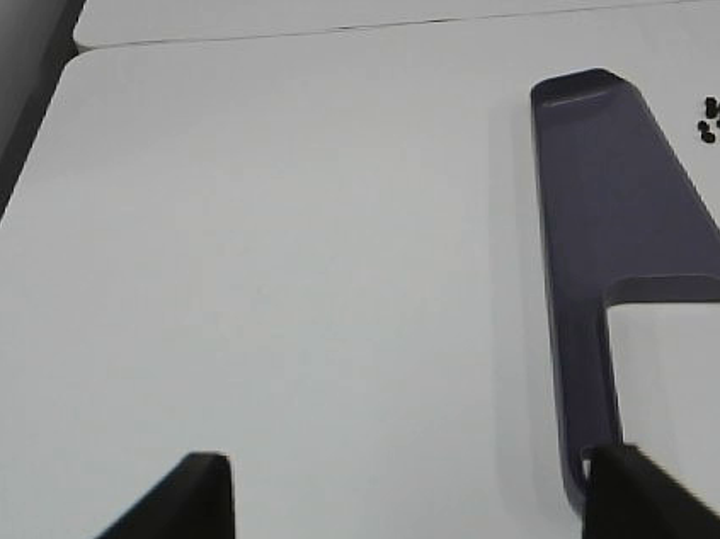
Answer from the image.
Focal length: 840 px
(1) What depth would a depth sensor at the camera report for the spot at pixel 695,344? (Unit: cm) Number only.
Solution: 42.4
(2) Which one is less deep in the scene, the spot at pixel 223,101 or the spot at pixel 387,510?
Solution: spot at pixel 387,510
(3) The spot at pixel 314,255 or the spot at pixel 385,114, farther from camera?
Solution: spot at pixel 385,114
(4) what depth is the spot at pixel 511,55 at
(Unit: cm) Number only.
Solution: 60.4
